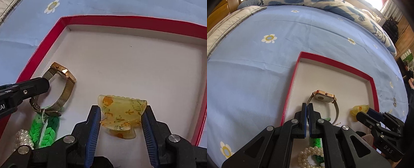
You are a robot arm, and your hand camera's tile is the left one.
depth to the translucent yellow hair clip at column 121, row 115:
120 mm
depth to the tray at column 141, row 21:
156 mm
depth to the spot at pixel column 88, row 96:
164 mm
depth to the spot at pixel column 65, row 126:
160 mm
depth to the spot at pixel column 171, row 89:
131 mm
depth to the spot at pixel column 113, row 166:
123 mm
